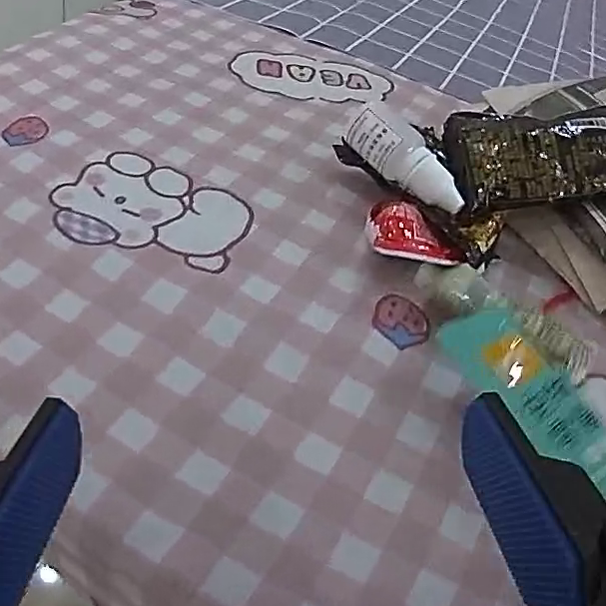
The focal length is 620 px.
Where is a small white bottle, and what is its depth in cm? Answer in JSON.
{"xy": [403, 146], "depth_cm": 25.7}
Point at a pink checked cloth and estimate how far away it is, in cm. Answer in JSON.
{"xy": [119, 345], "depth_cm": 19.4}
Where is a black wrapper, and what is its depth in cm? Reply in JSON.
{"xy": [548, 161], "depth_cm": 24.3}
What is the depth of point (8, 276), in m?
0.208
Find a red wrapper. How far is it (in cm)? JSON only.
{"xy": [408, 231], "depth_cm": 23.7}
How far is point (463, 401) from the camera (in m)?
0.196
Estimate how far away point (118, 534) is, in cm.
14.7
